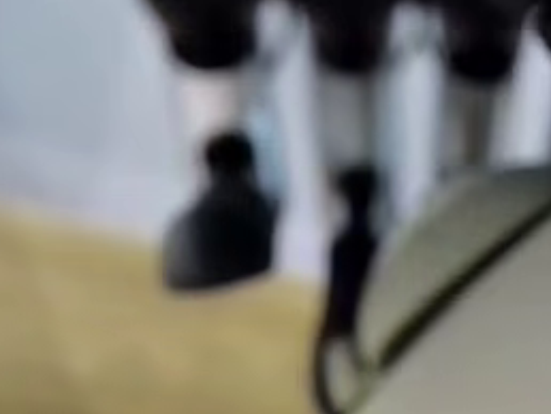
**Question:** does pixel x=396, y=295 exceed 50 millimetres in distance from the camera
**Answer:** yes

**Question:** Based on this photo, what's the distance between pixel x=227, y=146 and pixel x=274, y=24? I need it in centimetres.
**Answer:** 2.5 centimetres

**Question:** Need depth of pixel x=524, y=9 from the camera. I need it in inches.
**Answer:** 2.9 inches

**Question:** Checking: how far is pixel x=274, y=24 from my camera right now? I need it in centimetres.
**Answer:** 11.4 centimetres

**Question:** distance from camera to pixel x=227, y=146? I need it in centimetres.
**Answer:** 12.9 centimetres

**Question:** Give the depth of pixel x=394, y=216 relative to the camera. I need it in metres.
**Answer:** 0.137 metres

